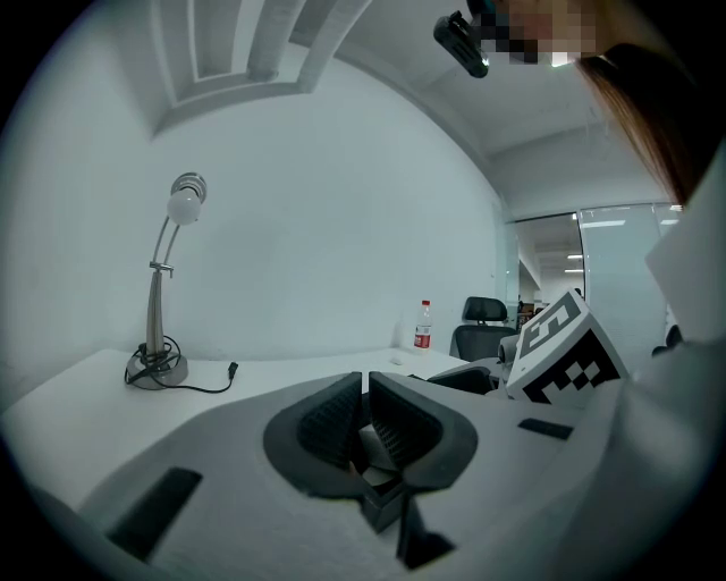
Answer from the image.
How far is point column 362, row 179 beyond point column 231, row 314 as seen from the camera in millimeters?
=> 217
How far is point column 494, row 264 beyond point column 228, row 162 as seen from the camera in millimeters?
=> 1025
How far is point column 501, row 304 beyond point column 324, row 254 as seen from the camera in millimeters?
=> 493
distance from point column 228, row 162 to point column 494, row 264 in millimeters?
=> 1987
What's the depth to point column 250, row 292 in millimeters?
=> 452
